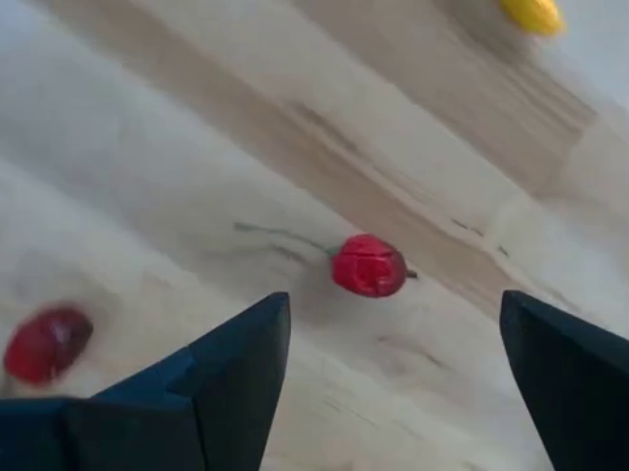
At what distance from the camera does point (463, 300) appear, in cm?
About 15.2 cm.
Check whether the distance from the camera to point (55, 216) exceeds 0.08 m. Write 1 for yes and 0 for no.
1
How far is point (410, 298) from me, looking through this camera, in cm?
About 15.1 cm.
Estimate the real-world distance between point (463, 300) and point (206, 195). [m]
About 0.098 m.
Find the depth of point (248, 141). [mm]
About 141 mm.
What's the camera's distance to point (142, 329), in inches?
About 6.0 in.
